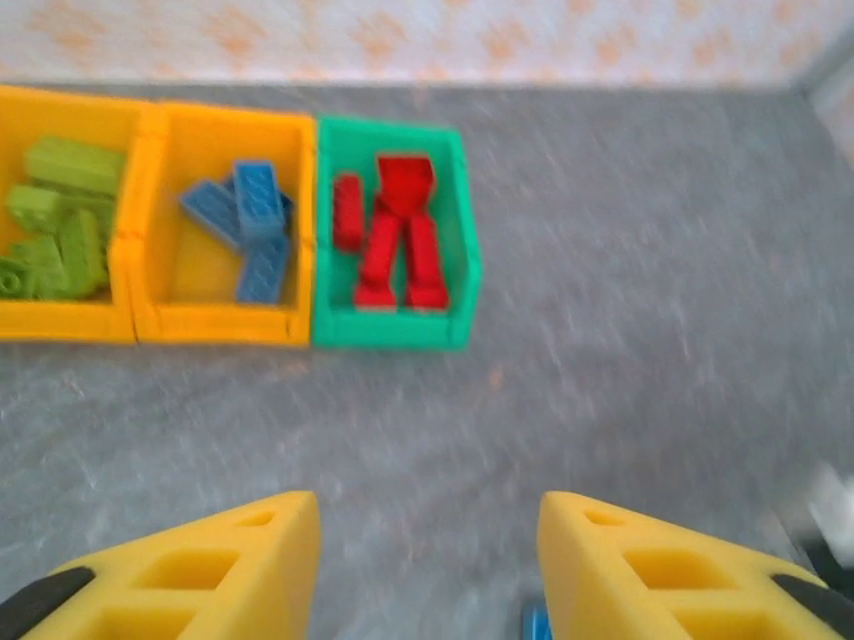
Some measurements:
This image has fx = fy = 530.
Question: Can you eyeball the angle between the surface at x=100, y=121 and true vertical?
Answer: 8 deg

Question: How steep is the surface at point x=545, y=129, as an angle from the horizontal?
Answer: 0 deg

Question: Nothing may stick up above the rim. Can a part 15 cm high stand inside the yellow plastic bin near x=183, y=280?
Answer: no

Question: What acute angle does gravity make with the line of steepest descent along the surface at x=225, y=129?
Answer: 2 deg

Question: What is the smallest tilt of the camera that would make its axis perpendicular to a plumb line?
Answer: 62 deg

